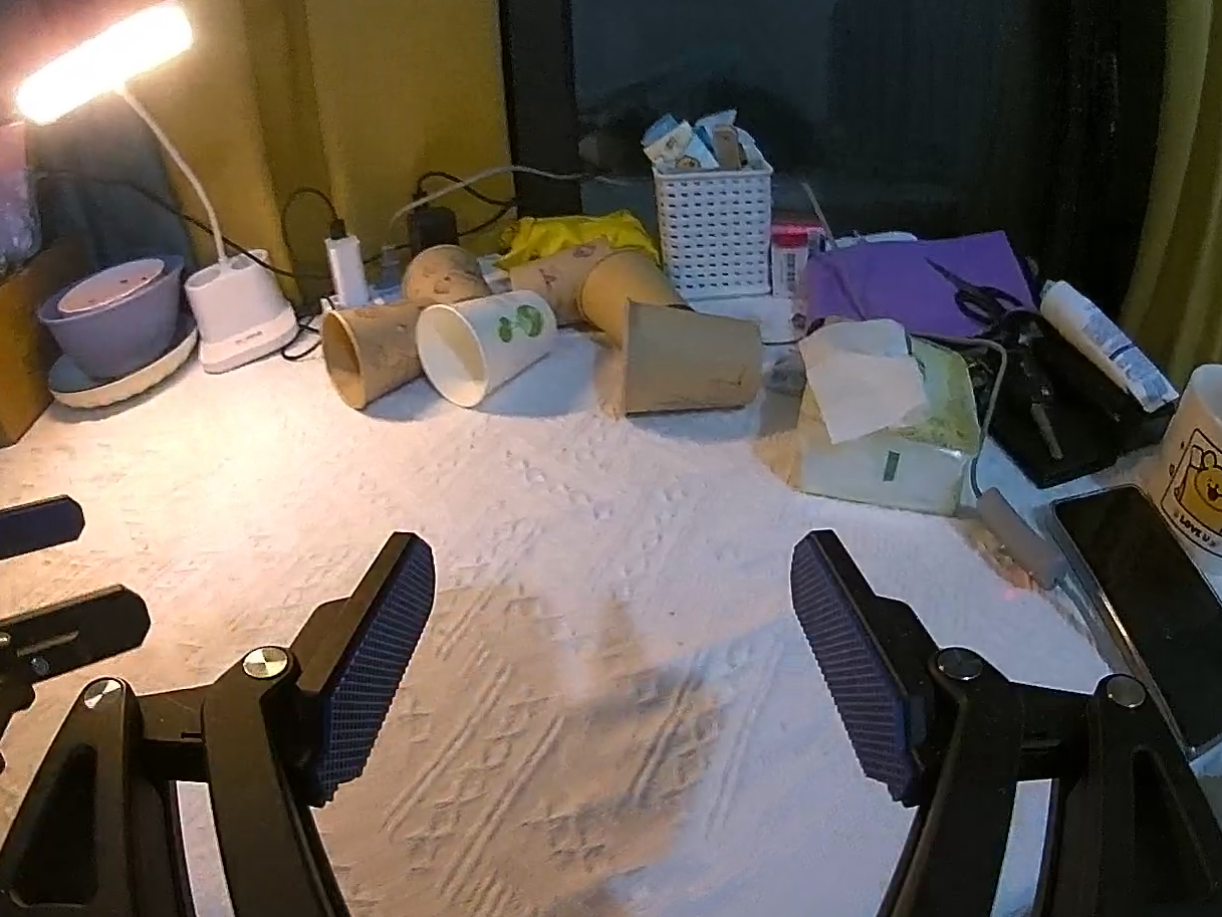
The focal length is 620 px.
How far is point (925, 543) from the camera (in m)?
0.278
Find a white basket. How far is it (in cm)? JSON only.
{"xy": [714, 217], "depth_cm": 52.1}
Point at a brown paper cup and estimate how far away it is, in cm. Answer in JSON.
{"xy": [369, 345], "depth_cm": 39.7}
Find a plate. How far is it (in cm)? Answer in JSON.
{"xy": [157, 372], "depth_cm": 44.3}
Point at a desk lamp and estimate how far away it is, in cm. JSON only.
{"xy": [240, 308], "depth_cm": 50.6}
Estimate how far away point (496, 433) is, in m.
0.384
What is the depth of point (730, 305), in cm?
54.3
